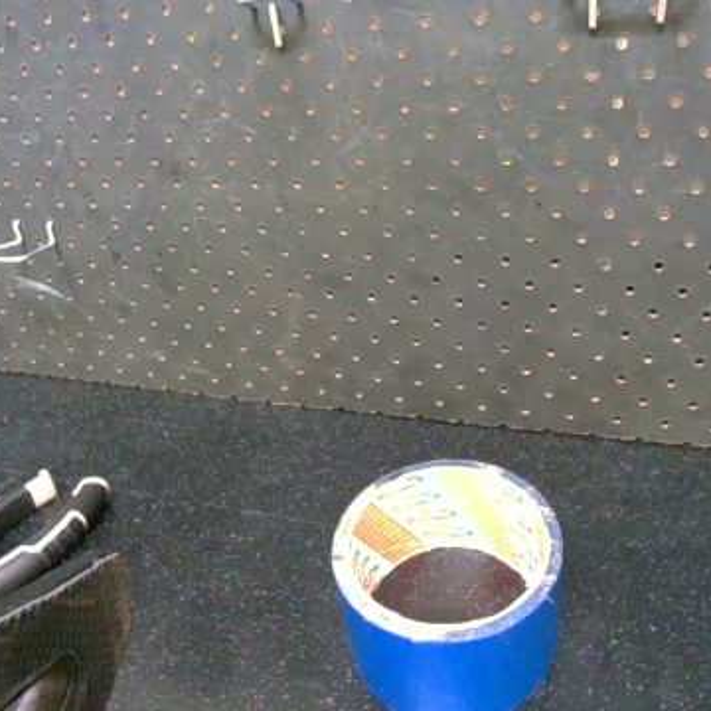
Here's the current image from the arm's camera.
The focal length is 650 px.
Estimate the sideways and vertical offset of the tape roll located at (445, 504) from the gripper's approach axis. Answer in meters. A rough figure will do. 0.01 m to the right, 0.12 m down
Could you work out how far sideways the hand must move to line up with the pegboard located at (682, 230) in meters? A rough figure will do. 0.12 m to the right
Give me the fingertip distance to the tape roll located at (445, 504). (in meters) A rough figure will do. 0.20 m
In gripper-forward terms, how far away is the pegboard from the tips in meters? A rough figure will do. 0.24 m
